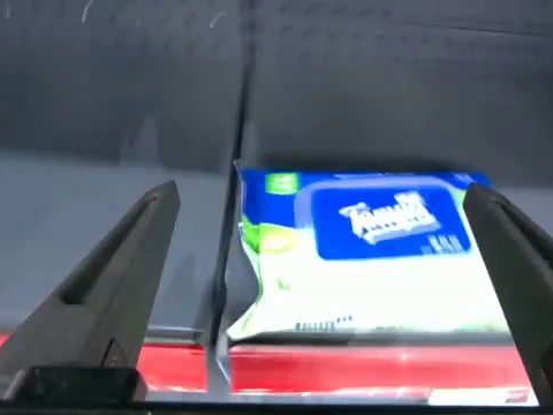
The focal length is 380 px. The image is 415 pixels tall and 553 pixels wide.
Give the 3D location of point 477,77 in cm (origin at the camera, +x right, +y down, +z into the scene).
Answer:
(22.3, -14.3, 41.0)

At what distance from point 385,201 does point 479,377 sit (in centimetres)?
13.8

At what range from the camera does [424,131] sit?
0.361 meters

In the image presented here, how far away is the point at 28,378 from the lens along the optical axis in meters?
0.064

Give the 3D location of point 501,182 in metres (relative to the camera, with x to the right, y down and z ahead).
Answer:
(0.201, -0.022, 0.329)

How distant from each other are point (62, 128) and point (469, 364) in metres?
0.380

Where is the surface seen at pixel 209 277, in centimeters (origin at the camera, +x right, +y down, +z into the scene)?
(-4.7, 5.0, 27.3)

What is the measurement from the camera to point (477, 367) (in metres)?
0.251

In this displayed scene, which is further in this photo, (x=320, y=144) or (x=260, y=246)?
(x=320, y=144)

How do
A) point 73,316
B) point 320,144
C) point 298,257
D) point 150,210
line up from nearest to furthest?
point 73,316 < point 150,210 < point 298,257 < point 320,144

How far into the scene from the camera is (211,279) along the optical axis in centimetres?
27.2

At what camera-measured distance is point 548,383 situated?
79 millimetres

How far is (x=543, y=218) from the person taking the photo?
1.014 ft

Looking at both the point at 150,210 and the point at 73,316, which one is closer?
the point at 73,316

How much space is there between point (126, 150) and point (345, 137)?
197mm

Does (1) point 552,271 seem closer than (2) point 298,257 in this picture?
Yes

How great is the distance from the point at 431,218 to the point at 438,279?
0.041m

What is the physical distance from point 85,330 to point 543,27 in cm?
47.4

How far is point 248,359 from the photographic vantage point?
0.812 feet

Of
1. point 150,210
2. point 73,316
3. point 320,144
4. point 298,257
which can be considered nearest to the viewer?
point 73,316

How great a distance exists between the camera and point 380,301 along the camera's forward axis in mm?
226

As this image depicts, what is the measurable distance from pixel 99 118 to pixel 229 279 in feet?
0.676

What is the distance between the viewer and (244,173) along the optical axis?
0.932 ft
